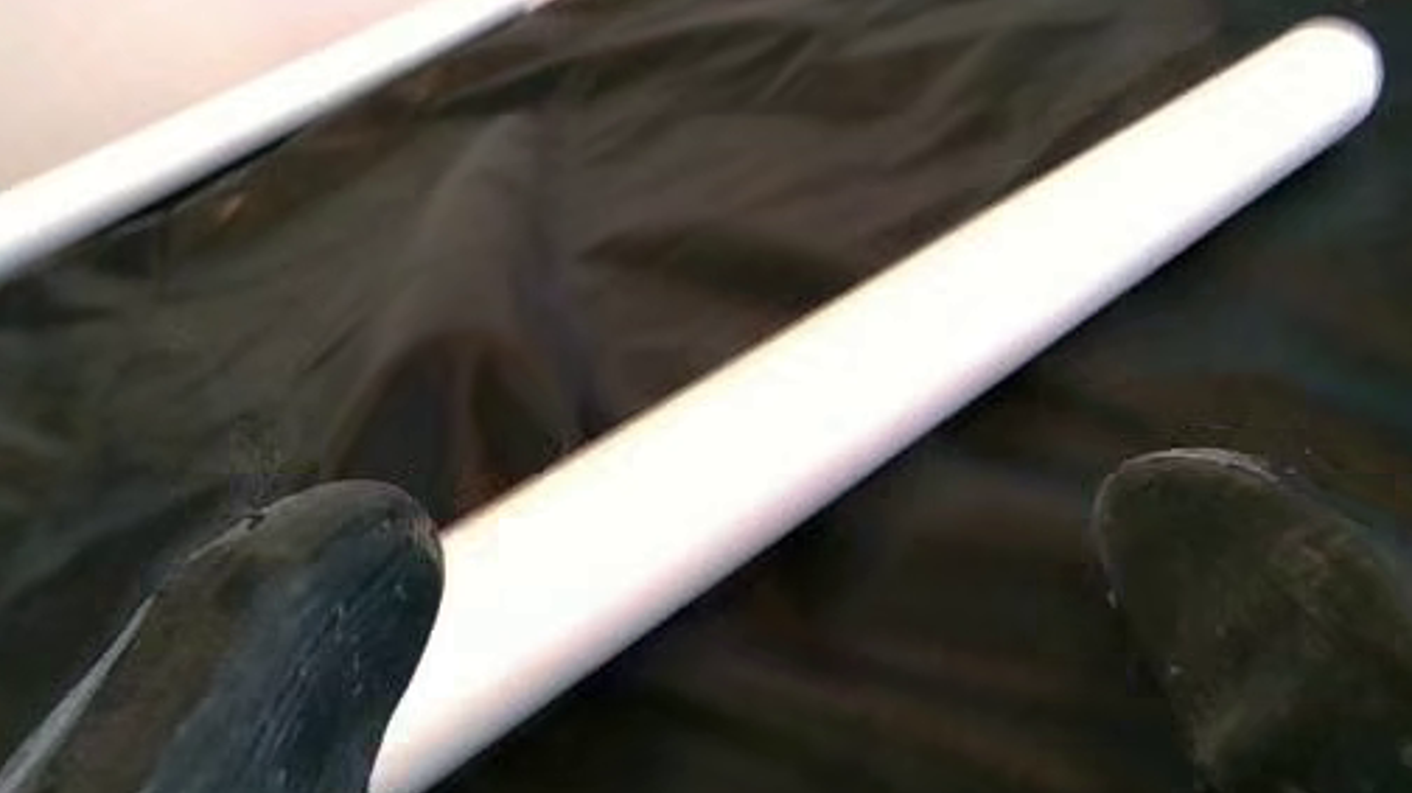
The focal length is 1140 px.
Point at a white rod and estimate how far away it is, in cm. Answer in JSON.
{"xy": [612, 539], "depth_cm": 19.0}
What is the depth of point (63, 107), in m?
0.623
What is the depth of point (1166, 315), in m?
0.219
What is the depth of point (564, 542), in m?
0.189
